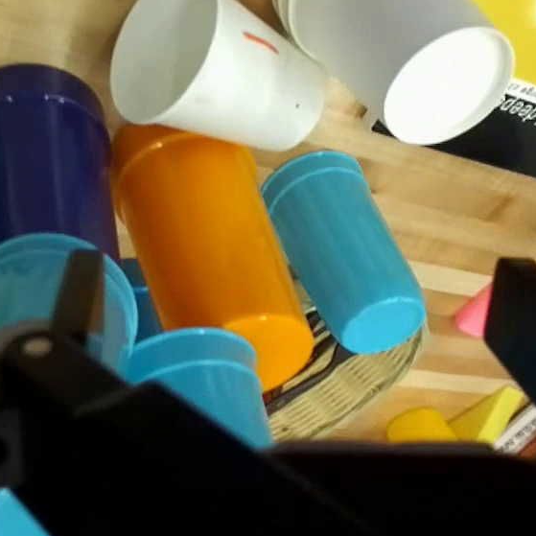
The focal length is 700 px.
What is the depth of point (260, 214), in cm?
36.9
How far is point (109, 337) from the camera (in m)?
0.251
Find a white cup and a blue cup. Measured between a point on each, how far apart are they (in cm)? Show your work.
White cup: at (212, 77), depth ≈ 31.6 cm
Blue cup: at (344, 256), depth ≈ 41.1 cm
Gap in the image plane ≈ 12.0 cm
Depth gap = 41.1 - 31.6 = 9.5 cm
Total distance = sqrt(gap in the image plane^2 + depth gap^2) = sqrt(12.0^2 + 9.5^2) = 15.3 cm
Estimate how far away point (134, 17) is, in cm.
35.1
